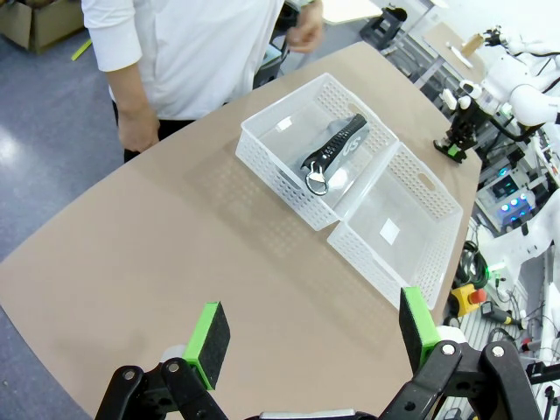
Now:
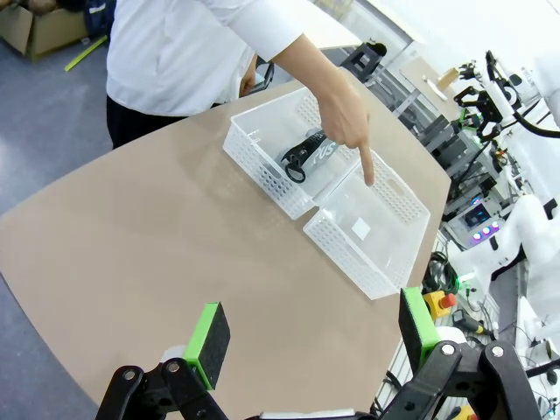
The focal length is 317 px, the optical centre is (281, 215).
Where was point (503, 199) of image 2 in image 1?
[531, 168]
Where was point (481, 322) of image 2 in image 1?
[509, 312]
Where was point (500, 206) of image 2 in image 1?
[527, 177]
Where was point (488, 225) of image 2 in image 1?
[516, 197]
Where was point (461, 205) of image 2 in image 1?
[489, 176]
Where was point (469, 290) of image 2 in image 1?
[498, 280]
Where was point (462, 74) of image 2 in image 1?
[487, 41]
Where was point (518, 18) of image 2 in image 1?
out of view
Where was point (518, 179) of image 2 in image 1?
[547, 151]
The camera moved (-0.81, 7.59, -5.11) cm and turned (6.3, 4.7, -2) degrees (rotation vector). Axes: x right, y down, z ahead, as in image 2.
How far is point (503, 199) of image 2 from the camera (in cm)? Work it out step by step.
In image 1: (531, 168)
Lens distortion: too large to triangulate
Estimated depth ≈ 243.9 cm
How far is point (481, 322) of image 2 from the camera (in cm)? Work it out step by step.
In image 1: (509, 312)
Lens distortion: too large to triangulate
Estimated depth ≈ 92.7 cm
